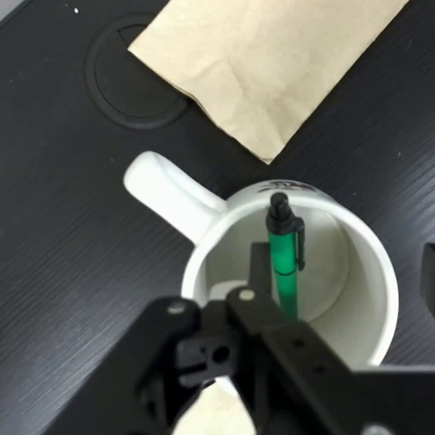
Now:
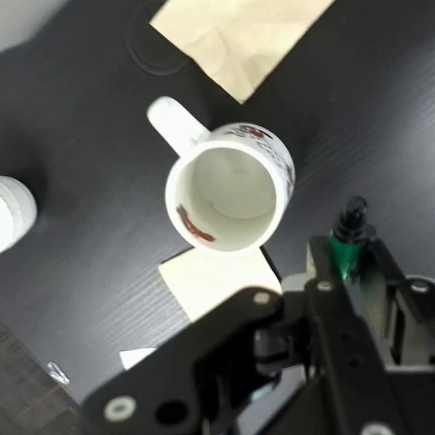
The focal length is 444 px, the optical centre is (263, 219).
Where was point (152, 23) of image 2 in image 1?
[131, 49]
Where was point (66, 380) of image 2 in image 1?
out of view
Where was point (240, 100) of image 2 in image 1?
[266, 159]
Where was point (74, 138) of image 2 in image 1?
[2, 230]
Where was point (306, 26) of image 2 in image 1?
[358, 52]
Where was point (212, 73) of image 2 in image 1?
[223, 121]
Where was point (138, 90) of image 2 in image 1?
[108, 152]
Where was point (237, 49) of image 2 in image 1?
[258, 88]
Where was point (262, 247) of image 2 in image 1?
hidden
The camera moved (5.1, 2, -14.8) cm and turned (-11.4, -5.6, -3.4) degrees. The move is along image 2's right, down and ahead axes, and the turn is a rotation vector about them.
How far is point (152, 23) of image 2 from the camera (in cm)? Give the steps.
Match in image 1: (131, 49)
Lens distortion: small
With the camera's turn undone = (131, 49) rotated by (11.4, 5.6, 3.4) degrees = (180, -64)
Disparity in y = -64 - 23 = -87 px
Pixels from centre = -64 - 219 = -283 px
Depth = (focal length * move down - pixels from centre * move ahead) / disparity = (444 * 2 - (-283) * (-14.8)) / (-87) = (888 - 4188.4) / (-87) = -3300.4 / (-87) = 37.9 cm
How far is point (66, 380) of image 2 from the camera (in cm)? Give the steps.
Match in image 1: out of view, so can't triangulate
Depth by eye: about 52.1 cm
